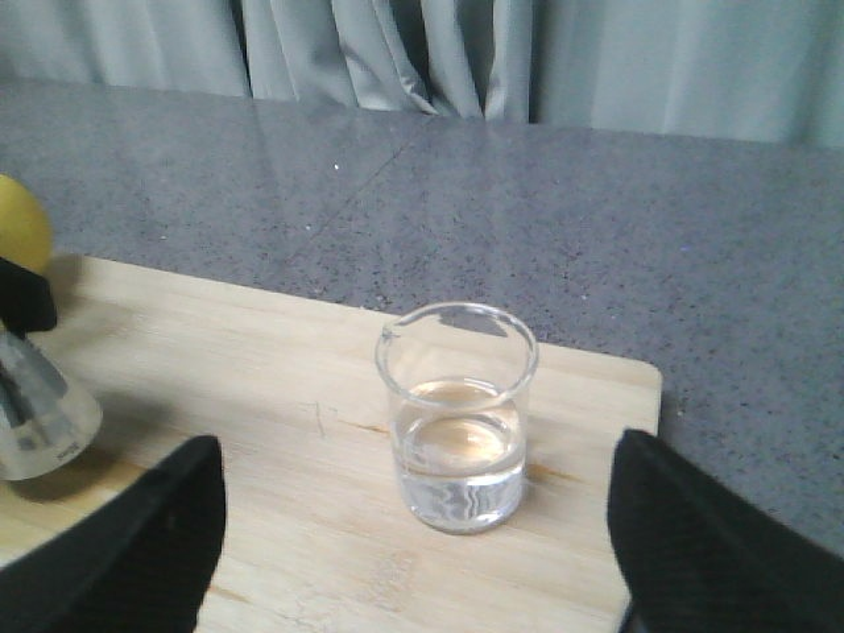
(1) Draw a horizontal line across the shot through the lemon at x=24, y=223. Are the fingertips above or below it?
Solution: In the shot, the fingertips are below the lemon at x=24, y=223.
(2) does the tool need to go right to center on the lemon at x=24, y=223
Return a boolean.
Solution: False
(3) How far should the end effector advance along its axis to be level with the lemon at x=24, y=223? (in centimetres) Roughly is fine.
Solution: Counting only the direction the gripper points, the lemon at x=24, y=223 is ahead of the jaw tips by 21cm.
